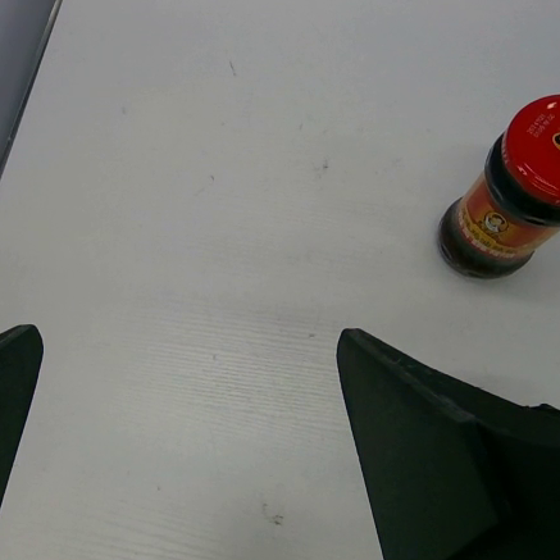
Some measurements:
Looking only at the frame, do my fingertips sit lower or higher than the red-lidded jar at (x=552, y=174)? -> lower
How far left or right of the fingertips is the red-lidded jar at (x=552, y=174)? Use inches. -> right: 7.1 in
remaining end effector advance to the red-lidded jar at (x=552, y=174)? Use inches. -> 4.8 in
